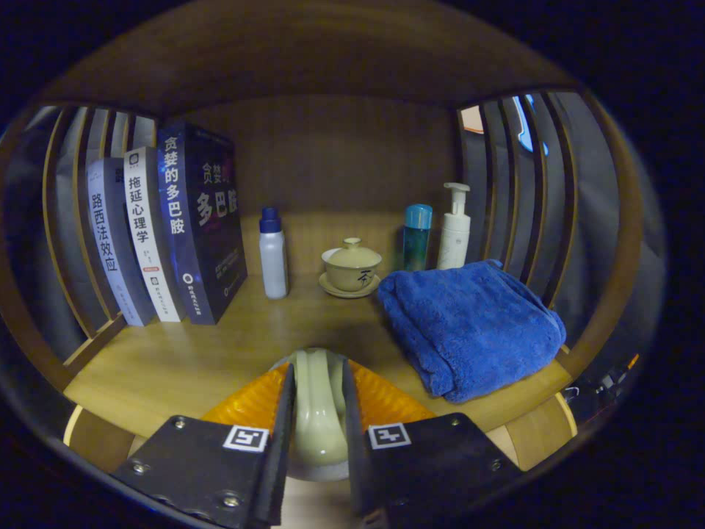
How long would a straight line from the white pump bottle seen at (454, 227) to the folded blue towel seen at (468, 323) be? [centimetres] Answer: ~20.4 centimeters
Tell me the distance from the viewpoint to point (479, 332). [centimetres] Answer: ~17.1 centimeters
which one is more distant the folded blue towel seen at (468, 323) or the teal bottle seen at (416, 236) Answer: The teal bottle
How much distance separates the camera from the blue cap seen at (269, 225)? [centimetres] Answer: ~28.5 centimeters
